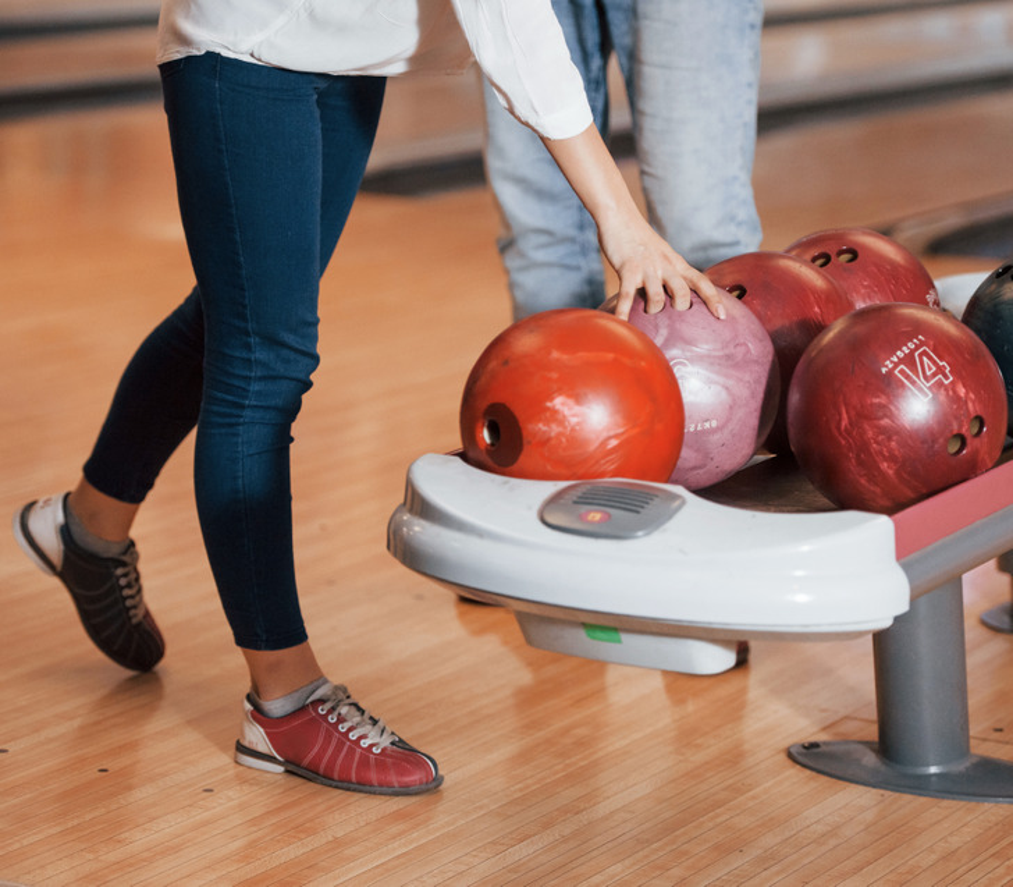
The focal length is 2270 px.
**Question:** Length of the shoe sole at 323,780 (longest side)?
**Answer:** 0.8 feet

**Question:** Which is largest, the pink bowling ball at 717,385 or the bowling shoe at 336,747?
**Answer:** The bowling shoe

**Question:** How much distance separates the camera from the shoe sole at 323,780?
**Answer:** 8.7 feet

